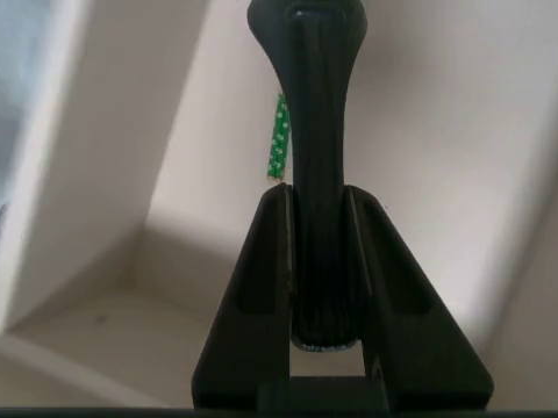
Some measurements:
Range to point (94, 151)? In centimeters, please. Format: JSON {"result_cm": 26.5}
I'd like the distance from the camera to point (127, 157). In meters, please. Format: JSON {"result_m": 0.301}
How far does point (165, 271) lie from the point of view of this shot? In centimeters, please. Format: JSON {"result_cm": 36.1}
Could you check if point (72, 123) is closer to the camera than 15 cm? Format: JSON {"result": false}
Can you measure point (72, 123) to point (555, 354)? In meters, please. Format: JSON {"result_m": 0.338}
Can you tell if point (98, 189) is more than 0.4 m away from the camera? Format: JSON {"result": false}
